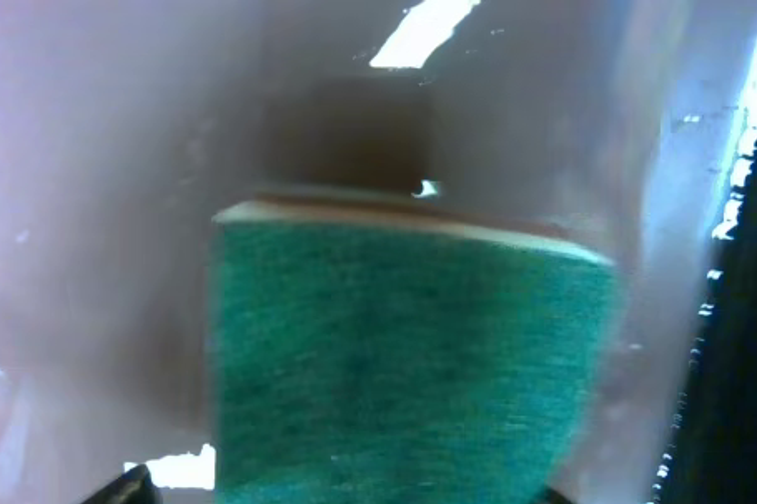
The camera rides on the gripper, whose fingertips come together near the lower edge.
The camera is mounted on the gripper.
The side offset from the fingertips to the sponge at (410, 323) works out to 1 centimeter to the right.
